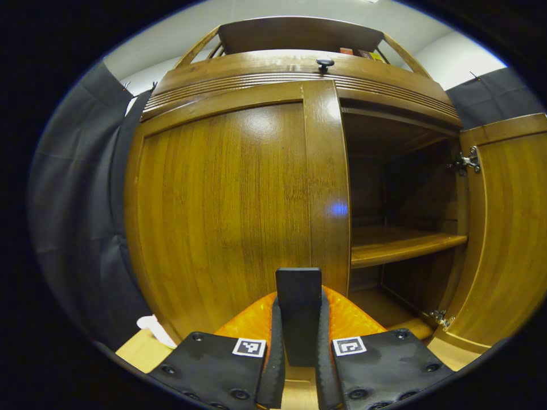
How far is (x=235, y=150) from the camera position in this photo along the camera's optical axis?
0.158m

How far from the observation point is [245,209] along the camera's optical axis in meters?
0.157

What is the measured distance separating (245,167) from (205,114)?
3.32 inches

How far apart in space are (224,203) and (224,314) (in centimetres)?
14.0

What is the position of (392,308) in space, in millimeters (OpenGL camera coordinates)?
(334, -350, -363)

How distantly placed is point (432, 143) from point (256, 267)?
419 millimetres

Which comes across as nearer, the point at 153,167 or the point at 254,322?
the point at 254,322

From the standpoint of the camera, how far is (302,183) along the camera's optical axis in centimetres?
14.8

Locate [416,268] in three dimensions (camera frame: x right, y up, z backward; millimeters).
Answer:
(375, -196, -349)

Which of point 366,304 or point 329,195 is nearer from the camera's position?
point 329,195

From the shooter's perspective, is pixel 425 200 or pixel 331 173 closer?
pixel 331 173

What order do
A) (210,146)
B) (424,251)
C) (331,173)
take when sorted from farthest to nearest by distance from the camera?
(424,251) → (210,146) → (331,173)

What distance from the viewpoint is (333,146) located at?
0.463 feet

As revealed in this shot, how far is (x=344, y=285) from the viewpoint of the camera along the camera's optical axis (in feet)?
0.452

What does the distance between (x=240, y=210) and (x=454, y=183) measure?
389 mm

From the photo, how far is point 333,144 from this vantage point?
0.141 m

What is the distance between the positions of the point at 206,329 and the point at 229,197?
0.193 metres

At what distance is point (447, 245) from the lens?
0.188 metres

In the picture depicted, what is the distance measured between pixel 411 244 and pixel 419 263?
21.2cm

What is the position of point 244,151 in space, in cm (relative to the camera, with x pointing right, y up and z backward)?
(-2.7, 5.5, -15.7)

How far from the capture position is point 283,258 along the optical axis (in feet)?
0.496

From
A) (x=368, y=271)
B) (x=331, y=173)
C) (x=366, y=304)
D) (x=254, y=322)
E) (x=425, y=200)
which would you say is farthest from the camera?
(x=368, y=271)

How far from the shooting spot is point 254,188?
155mm
